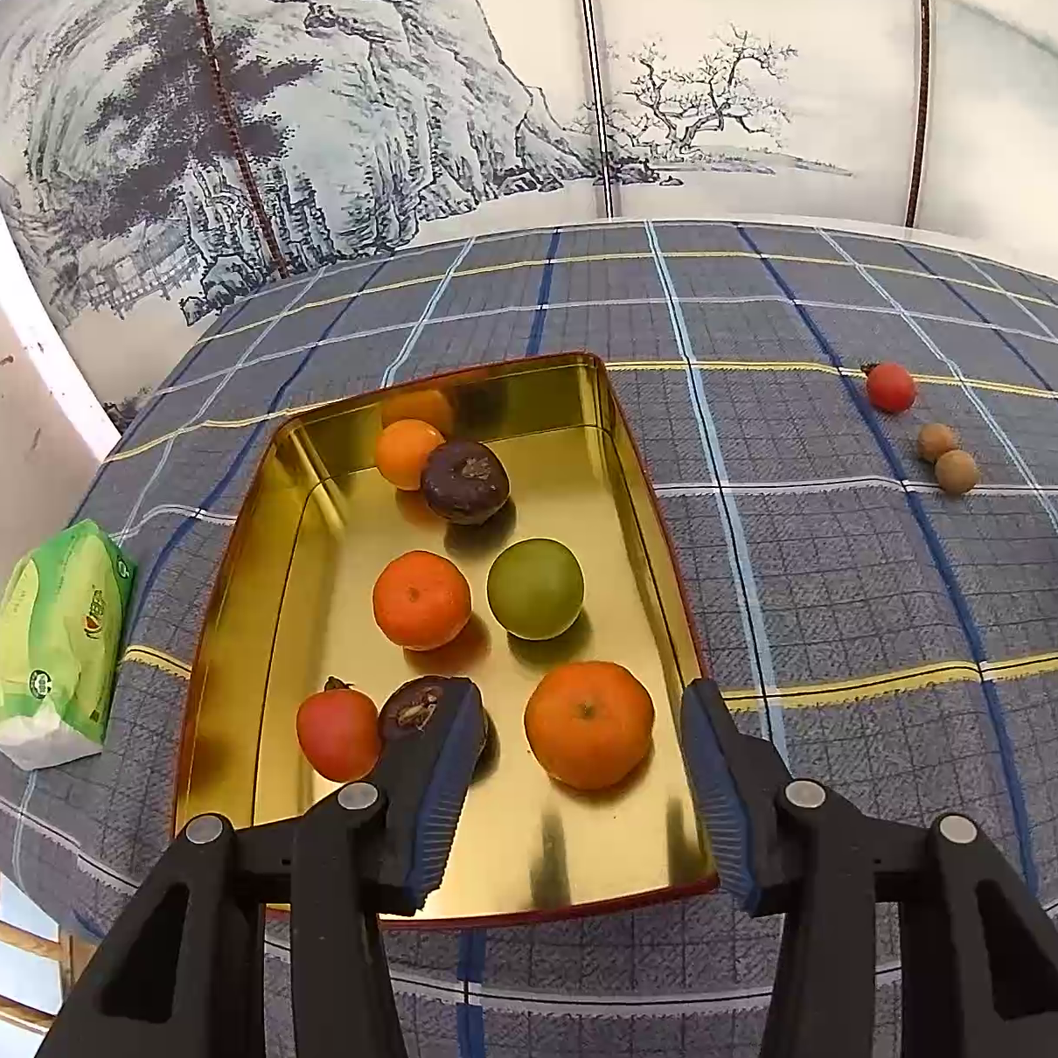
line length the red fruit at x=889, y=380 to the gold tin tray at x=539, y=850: 30.2 cm
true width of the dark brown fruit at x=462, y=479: 4.1 cm
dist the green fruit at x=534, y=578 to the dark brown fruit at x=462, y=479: 7.3 cm
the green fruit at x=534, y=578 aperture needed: 3.5 cm
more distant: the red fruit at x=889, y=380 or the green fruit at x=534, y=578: the red fruit
